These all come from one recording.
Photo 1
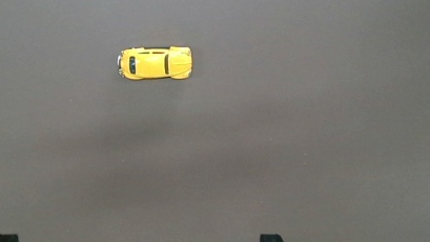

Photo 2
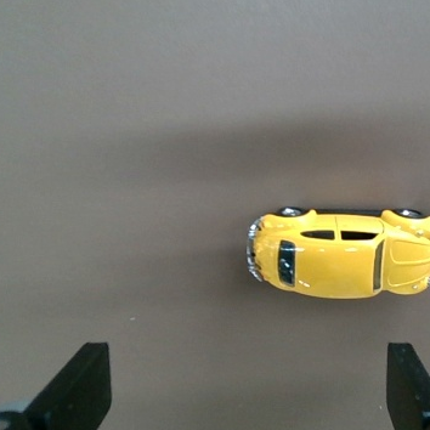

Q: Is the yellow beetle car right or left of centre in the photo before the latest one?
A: Left.
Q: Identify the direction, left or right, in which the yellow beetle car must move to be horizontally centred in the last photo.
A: Left.
